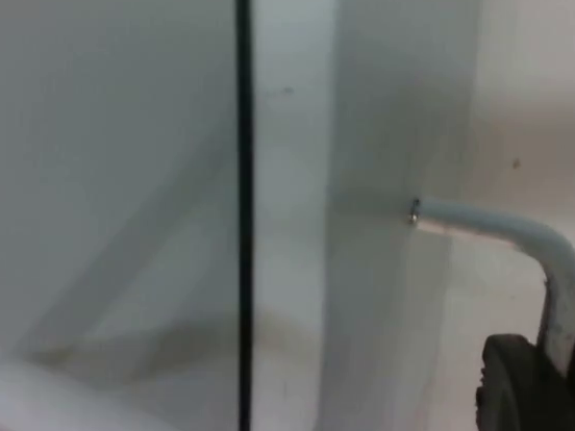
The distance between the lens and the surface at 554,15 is 5 in.
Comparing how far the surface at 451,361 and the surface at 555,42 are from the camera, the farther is the surface at 451,361.
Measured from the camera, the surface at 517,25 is 6 in away.
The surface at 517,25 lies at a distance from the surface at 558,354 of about 3 in.
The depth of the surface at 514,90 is 6 in.
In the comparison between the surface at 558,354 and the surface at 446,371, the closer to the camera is the surface at 558,354.
